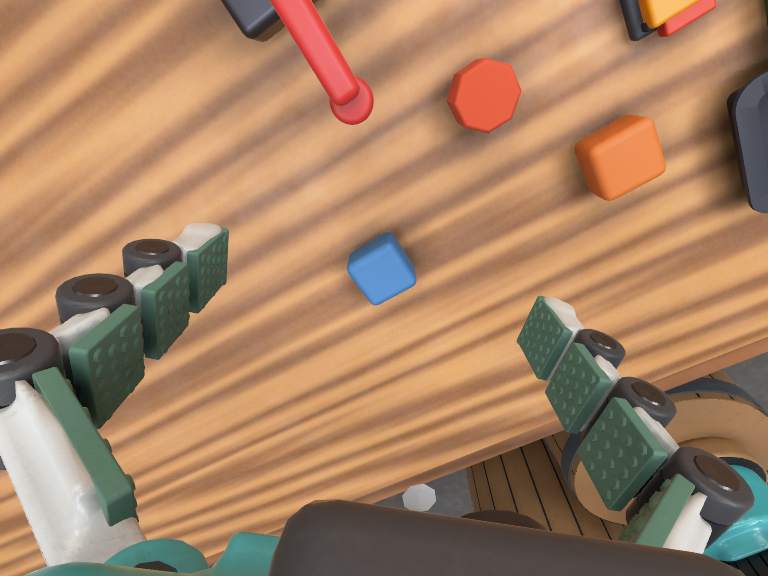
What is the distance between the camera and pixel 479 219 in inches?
17.15

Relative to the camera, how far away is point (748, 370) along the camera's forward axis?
1563 millimetres

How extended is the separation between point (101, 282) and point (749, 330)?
0.681m

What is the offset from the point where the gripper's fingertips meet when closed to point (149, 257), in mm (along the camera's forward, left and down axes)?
(-42, 64, -8)

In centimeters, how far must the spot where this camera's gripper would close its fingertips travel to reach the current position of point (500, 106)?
26.7

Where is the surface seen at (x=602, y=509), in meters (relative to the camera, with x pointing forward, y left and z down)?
(0.787, -0.439, 0.445)

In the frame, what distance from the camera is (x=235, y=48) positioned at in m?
0.358

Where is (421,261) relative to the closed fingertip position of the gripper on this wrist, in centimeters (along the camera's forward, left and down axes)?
(31.0, -4.4, -3.1)

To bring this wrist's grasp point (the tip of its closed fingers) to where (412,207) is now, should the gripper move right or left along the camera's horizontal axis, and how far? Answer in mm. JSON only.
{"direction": "right", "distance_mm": 32}

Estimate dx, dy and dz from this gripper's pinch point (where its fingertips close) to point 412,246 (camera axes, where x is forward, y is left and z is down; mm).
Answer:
(301, -33, -48)

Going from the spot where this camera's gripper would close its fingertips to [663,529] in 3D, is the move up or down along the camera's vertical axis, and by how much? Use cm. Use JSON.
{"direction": "down", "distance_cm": 4.3}

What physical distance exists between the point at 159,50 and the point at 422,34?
0.241 m

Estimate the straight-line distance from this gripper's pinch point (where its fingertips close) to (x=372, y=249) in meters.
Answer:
0.269

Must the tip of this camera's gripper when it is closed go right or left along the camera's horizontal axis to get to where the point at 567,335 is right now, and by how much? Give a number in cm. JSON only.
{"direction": "right", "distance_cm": 6.1}

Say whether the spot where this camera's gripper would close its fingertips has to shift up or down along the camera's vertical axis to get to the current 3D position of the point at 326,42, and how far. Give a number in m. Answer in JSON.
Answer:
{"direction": "up", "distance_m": 0.129}

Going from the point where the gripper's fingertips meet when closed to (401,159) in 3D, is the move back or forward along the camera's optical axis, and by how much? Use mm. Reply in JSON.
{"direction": "forward", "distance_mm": 255}

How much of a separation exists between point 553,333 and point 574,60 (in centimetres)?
34.1

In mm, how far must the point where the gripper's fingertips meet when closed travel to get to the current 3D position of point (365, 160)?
288

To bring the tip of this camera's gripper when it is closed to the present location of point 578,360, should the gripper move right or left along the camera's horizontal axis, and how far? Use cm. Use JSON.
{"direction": "right", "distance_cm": 5.9}

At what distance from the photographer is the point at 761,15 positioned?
0.346m
